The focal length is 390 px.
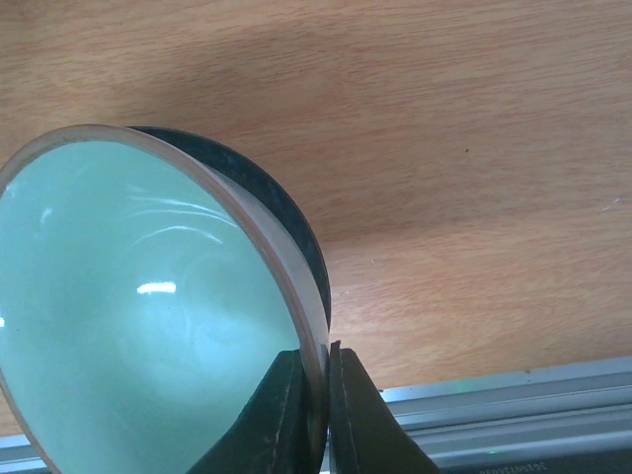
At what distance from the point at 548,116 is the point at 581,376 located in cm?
13.0

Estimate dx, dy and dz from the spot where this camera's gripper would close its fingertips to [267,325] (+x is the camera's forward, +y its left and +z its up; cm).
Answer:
(3.5, 1.6, 0.3)

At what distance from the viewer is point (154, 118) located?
0.560 feet

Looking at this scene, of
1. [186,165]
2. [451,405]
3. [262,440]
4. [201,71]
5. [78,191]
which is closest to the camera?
[262,440]

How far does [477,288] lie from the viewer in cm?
18.5

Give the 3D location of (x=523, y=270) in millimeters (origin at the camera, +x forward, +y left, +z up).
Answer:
(184, -100, -17)

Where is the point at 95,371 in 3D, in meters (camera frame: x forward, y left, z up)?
(0.131, 0.074, -0.047)

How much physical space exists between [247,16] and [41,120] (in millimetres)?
102

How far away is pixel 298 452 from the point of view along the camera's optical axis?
0.220ft

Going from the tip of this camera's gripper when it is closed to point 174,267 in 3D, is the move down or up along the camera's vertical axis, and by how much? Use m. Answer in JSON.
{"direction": "up", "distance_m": 0.022}

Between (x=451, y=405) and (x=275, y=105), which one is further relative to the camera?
(x=451, y=405)

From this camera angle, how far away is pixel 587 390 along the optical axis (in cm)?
19.5

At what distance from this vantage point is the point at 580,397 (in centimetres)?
19.6

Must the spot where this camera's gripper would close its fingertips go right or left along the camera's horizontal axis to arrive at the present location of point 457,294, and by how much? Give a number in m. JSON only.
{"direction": "right", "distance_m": 0.068}

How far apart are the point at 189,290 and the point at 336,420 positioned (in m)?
0.090

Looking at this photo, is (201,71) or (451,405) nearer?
(201,71)

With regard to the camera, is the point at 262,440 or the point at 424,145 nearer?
the point at 262,440

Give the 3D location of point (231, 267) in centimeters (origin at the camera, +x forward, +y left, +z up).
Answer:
(13.4, 2.8, -1.1)

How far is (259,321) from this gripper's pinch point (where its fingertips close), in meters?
0.042

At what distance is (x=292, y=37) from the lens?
0.545ft

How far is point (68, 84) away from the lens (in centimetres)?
16.8

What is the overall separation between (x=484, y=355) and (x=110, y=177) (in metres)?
0.180

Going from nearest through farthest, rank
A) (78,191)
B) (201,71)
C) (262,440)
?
(262,440)
(78,191)
(201,71)

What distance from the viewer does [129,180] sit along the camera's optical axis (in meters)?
0.115

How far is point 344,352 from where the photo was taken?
87 mm

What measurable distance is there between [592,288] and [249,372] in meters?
0.167
